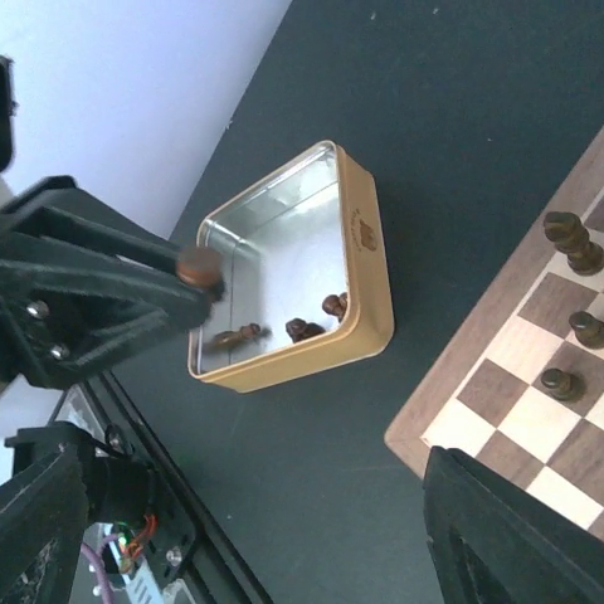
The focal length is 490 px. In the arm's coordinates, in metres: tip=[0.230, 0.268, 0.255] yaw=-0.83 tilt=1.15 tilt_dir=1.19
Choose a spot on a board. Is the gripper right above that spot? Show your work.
Board: at (576, 456)
Where the gripper would land: (598, 540)
Error right in the image ≈ 0.008 m, after correcting for the viewing angle (in raw pixels, the point is left of the landing spot)
Error up in the image ≈ 0.036 m
Image right, in the arm's axes = (cos(yaw), sin(yaw)) = (cos(-0.83), sin(-0.83)) = (0.675, -0.738)
Image up, in the arm's axes = (-sin(yaw), cos(yaw)) = (0.738, 0.675)
Move = error right × image right + error up × image up = 0.008 × (0.675, -0.738) + 0.036 × (0.738, 0.675) = (0.032, 0.018) m
Target = tip + move = (0.230, 0.268) + (0.032, 0.018) = (0.262, 0.286) m
Length of the move = √(0.032² + 0.018²) = 0.037 m
Lined up (within 0.02 m)? 0.037 ≥ 0.02, so no
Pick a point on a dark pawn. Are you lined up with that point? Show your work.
Dark pawn: at (565, 232)
Where the gripper would land: (598, 540)
Error right in the image ≈ 0.043 m, after correcting for the viewing angle (in raw pixels, the point is left of the landing spot)
Error up in the image ≈ 0.130 m
Image right, in the arm's axes = (cos(yaw), sin(yaw)) = (cos(-0.83), sin(-0.83)) = (0.675, -0.738)
Image up, in the arm's axes = (-sin(yaw), cos(yaw)) = (0.738, 0.675)
Move = error right × image right + error up × image up = 0.043 × (0.675, -0.738) + 0.130 × (0.738, 0.675) = (0.125, 0.056) m
Target = tip + move = (0.230, 0.268) + (0.125, 0.056) = (0.355, 0.324) m
Length of the move = √(0.125² + 0.056²) = 0.137 m
Lined up (within 0.02 m)? 0.137 ≥ 0.02, so no
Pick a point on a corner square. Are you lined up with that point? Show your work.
Corner square: at (556, 296)
Where the gripper would land: (598, 540)
Error right in the image ≈ 0.023 m, after correcting for the viewing angle (in raw pixels, the point is left of the landing spot)
Error up in the image ≈ 0.123 m
Image right, in the arm's axes = (cos(yaw), sin(yaw)) = (cos(-0.83), sin(-0.83)) = (0.675, -0.738)
Image up, in the arm's axes = (-sin(yaw), cos(yaw)) = (0.738, 0.675)
Move = error right × image right + error up × image up = 0.023 × (0.675, -0.738) + 0.123 × (0.738, 0.675) = (0.106, 0.066) m
Target = tip + move = (0.230, 0.268) + (0.106, 0.066) = (0.336, 0.334) m
Length of the move = √(0.106² + 0.066²) = 0.125 m
Lined up (within 0.02 m)? 0.125 ≥ 0.02, so no
